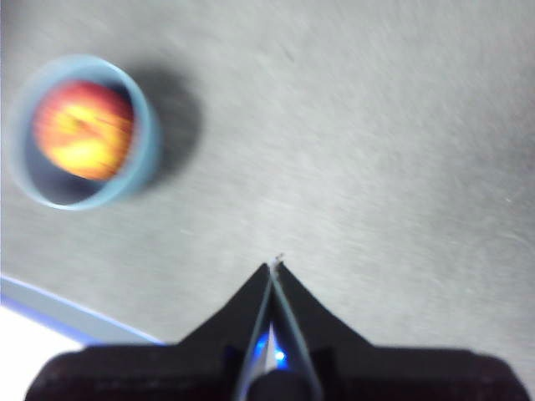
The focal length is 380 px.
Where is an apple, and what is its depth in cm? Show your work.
Pixel: (84, 120)
Opposite edges: (68, 171), (97, 84)
Apparent size = √((97 − 68)² + (171 − 84)²) = 92 px
Actual size ≈ 7.1 cm
Distance = focal length × actual size ÷ apparent size = 380 × 7.1 ÷ 92 = 29.3 cm
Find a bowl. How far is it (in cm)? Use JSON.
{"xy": [60, 190], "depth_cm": 31.1}
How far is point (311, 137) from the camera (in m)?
0.301
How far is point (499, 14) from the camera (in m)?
0.274
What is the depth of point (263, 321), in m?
0.100
